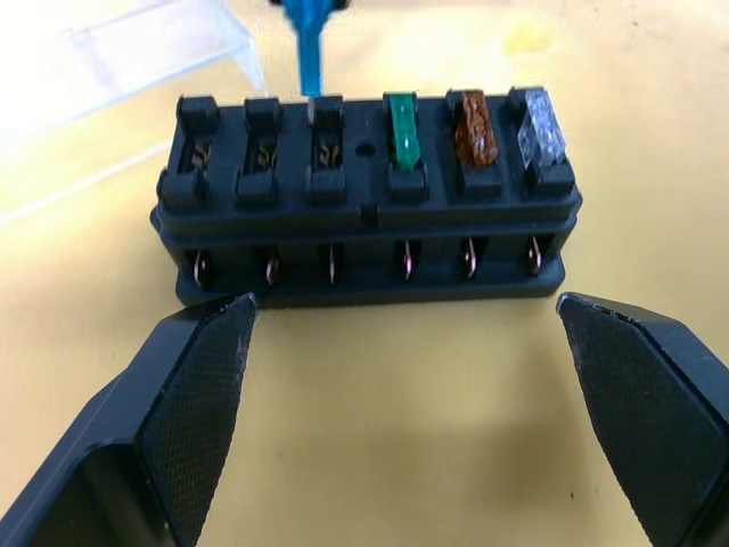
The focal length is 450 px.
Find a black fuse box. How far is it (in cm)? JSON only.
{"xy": [289, 204], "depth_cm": 9.7}
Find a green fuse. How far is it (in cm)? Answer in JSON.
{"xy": [401, 103], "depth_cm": 10.3}
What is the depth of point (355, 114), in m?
0.110
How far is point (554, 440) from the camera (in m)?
0.096
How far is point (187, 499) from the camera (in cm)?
6.4
